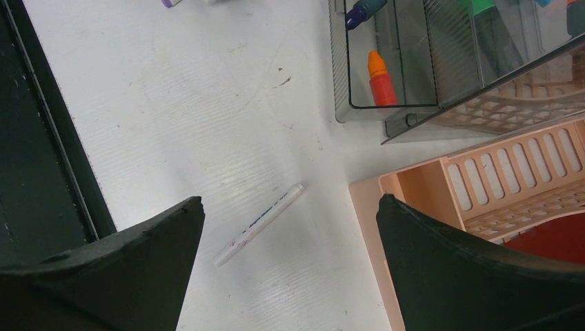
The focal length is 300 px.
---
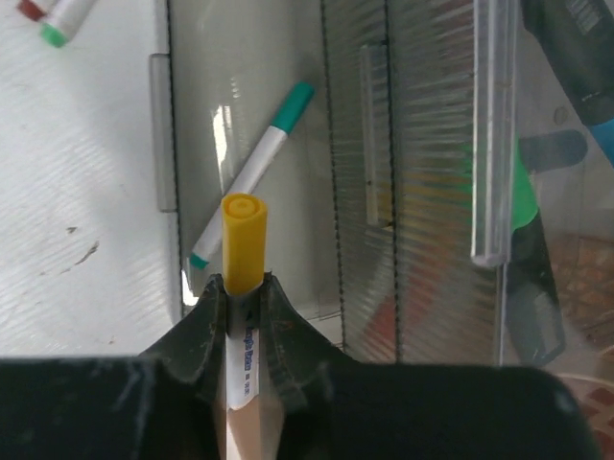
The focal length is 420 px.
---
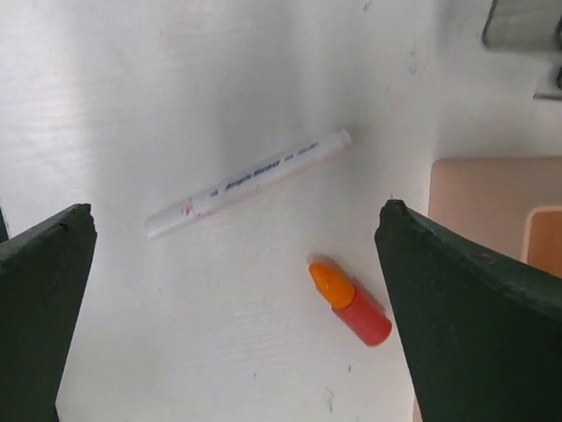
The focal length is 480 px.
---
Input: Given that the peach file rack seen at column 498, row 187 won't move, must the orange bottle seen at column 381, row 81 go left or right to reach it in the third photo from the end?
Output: right
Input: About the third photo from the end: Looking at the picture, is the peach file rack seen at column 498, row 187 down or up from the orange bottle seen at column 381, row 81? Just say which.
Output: down
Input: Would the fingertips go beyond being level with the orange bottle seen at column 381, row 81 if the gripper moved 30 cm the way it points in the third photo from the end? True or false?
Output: true
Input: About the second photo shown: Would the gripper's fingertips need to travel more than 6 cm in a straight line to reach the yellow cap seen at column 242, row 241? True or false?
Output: false
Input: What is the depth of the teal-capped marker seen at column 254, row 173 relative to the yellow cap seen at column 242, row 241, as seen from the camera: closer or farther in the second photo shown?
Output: farther
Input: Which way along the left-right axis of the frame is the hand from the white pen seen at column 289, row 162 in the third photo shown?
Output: left
